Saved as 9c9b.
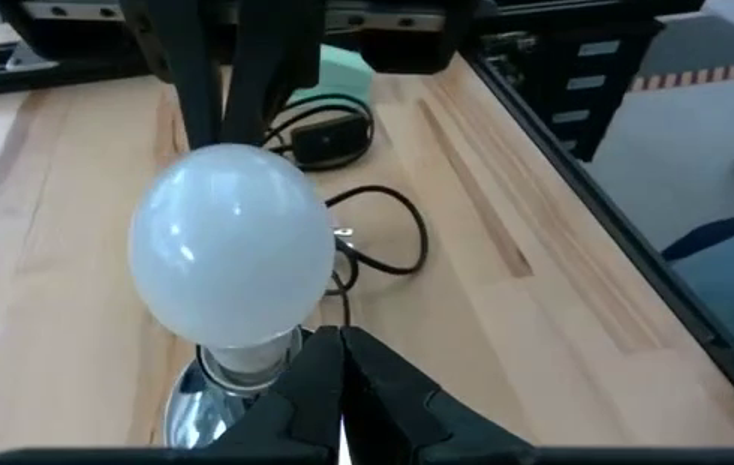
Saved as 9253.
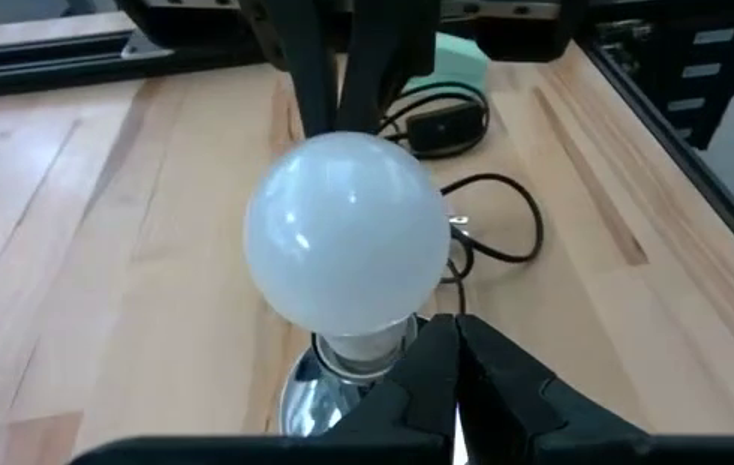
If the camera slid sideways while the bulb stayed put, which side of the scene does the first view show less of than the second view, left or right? Left.
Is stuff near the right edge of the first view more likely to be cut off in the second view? Yes.
